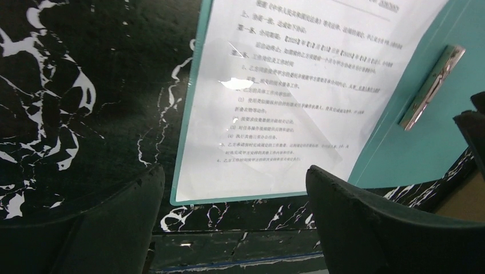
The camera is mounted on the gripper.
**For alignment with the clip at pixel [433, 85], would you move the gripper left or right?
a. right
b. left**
a.

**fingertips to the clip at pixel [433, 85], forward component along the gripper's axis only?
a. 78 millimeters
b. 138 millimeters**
b.

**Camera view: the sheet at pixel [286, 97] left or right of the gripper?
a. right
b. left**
a.

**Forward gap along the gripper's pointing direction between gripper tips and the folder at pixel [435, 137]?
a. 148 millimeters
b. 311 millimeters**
a.

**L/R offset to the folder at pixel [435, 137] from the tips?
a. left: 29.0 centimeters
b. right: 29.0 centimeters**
b.

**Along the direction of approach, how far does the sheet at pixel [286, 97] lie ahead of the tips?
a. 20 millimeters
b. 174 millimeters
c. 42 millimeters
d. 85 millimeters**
d.

